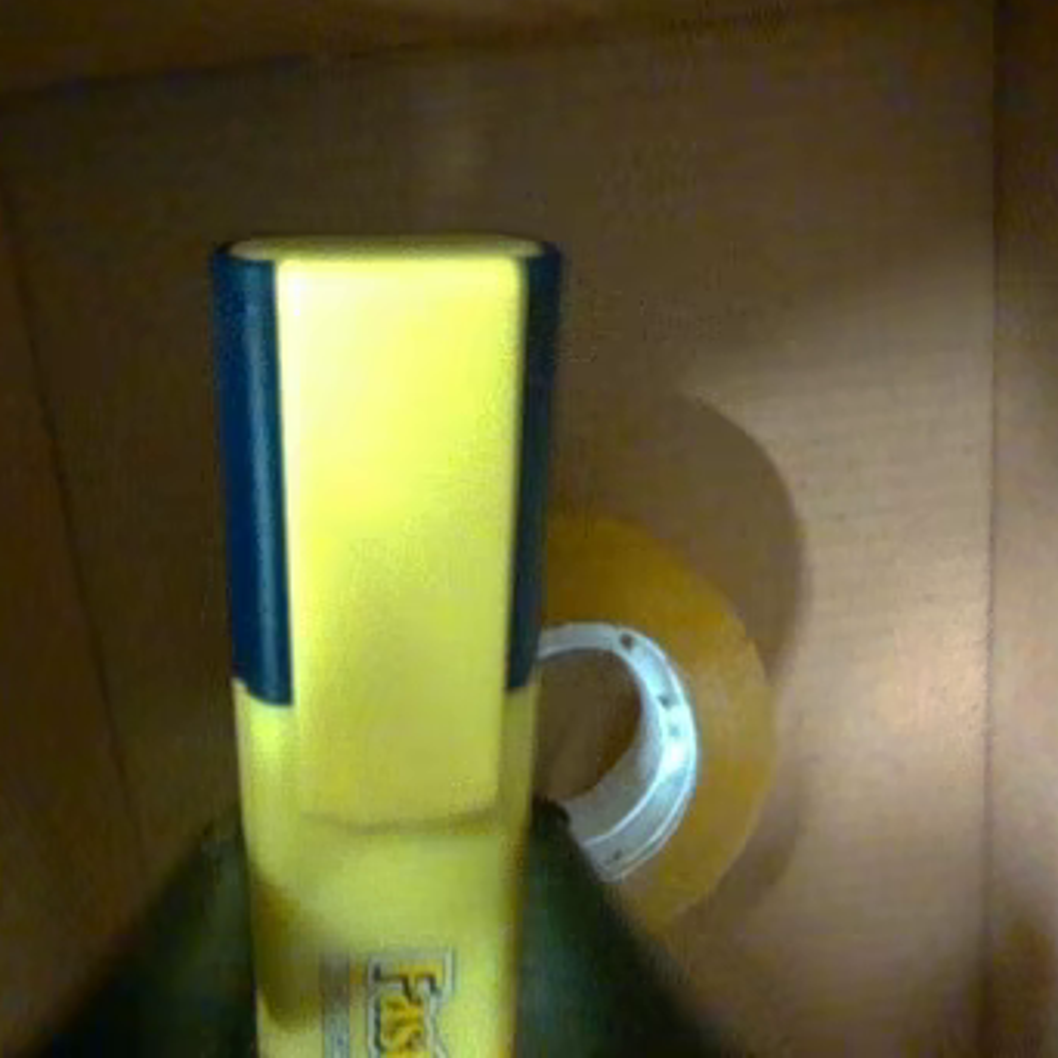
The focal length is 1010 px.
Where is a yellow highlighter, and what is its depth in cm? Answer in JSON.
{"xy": [382, 332], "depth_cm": 6.3}
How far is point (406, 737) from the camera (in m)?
0.072
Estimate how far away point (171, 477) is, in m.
0.139
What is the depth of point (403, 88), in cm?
12.9
